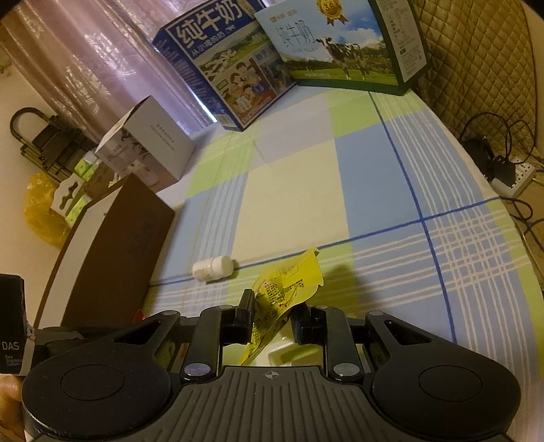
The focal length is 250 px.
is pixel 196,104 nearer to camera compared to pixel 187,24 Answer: No.
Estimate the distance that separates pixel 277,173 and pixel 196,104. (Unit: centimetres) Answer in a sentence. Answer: The real-world distance between pixel 277,173 and pixel 196,104 is approximately 130.9 centimetres.
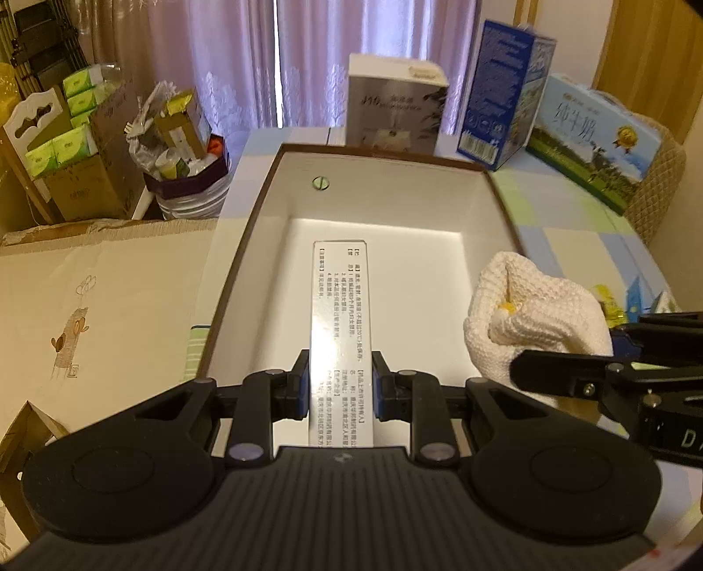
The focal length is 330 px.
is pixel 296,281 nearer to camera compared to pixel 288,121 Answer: Yes.
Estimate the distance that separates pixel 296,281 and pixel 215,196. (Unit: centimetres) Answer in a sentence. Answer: The real-world distance between pixel 296,281 and pixel 215,196 is approximately 74.1 centimetres.
